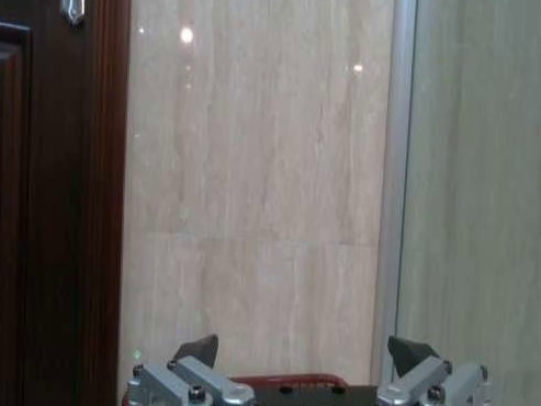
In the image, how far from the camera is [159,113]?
0.667 meters

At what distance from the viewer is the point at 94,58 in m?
0.629

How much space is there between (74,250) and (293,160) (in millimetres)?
465

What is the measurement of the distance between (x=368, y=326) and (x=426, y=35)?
47.0 cm

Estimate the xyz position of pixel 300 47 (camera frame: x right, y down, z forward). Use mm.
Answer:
(60, -233, 726)

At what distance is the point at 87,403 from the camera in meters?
0.632

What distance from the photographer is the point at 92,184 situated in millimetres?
624

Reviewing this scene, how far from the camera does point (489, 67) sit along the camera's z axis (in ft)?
1.887

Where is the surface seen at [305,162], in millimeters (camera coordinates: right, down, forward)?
(72, -60, 727)

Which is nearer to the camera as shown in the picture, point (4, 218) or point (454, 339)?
point (454, 339)

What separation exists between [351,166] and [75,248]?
22.89 inches

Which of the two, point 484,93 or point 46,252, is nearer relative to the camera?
point 484,93

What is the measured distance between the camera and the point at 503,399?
1.600 ft

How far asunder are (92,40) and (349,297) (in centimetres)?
60.6

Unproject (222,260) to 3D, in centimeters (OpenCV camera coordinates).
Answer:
(-9.4, 8.5, 69.1)

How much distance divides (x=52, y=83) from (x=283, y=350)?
2.002 ft

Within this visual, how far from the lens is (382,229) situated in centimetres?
75.4

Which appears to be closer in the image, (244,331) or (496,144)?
(496,144)

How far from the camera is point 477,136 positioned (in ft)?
1.911

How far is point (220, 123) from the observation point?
691 millimetres

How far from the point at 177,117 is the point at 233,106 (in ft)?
0.347
